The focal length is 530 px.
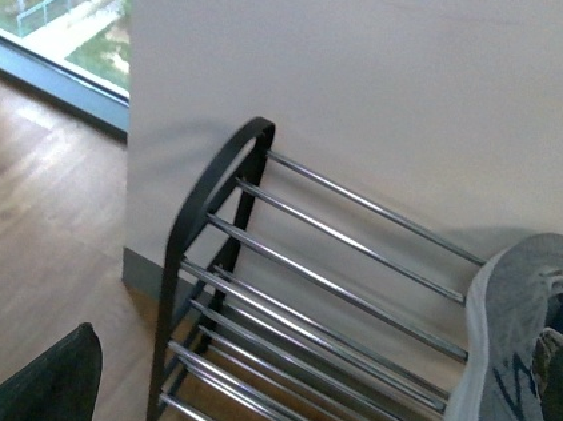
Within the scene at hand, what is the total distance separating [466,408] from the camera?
0.370 meters

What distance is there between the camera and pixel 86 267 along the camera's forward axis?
943mm

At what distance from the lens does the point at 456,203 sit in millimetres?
529

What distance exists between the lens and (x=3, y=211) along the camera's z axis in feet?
3.224

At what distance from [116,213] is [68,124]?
27.6cm

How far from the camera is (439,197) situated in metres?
0.532

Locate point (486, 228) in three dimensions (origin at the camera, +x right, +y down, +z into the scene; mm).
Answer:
(202, 18, 532)

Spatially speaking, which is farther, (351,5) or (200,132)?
(200,132)

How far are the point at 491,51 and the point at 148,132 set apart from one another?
398 mm

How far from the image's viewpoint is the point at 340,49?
483 millimetres

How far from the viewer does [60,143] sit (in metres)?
1.124

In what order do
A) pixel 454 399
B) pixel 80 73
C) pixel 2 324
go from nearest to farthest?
pixel 454 399 → pixel 2 324 → pixel 80 73

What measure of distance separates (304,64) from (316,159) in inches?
4.02

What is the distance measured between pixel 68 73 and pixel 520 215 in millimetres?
1050

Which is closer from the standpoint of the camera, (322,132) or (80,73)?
(322,132)

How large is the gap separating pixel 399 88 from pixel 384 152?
69 mm

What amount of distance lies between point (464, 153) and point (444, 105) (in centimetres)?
5.1

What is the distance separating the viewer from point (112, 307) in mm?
904

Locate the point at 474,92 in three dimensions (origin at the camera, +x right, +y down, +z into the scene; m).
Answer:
(0.163, -0.100, 0.460)

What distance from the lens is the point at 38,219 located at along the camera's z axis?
0.989 meters

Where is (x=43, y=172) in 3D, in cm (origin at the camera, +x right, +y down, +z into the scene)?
(-48.2, -7.7, 106.3)

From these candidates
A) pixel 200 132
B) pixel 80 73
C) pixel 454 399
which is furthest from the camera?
pixel 80 73

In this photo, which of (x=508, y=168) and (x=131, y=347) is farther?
(x=131, y=347)
